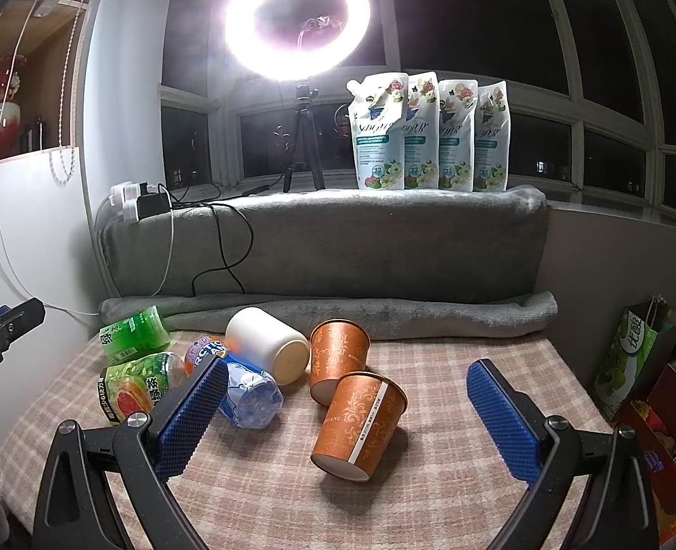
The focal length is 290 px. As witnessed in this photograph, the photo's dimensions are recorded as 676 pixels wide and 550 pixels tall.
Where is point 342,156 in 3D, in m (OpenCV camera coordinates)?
(0.016, -0.494, 1.140)

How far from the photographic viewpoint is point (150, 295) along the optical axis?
1.612 ft

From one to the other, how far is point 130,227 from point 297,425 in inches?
18.48

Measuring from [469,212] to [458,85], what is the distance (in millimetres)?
270

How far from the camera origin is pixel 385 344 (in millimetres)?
399

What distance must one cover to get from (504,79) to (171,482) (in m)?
1.51

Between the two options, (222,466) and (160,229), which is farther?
(160,229)

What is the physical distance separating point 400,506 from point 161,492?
0.22 metres

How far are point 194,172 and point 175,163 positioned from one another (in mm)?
141

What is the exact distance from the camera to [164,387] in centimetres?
23.2

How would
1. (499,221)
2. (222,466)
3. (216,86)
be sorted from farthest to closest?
(216,86), (499,221), (222,466)

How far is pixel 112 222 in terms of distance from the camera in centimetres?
46.1

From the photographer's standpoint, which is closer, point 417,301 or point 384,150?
point 417,301

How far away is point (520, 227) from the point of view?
37.1 cm

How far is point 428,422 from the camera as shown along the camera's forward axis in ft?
0.86

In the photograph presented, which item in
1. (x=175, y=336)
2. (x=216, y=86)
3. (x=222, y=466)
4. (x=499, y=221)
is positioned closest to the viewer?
(x=222, y=466)

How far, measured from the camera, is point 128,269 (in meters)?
0.48

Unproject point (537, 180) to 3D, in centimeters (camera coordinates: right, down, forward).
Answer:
(87.4, -42.0, 100.7)

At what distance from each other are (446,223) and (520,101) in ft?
3.40

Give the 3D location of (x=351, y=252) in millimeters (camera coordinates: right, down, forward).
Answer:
(20, -33, 419)

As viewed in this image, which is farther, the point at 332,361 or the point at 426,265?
the point at 426,265

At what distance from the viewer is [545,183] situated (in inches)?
39.38

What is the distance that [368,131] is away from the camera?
18.59 inches
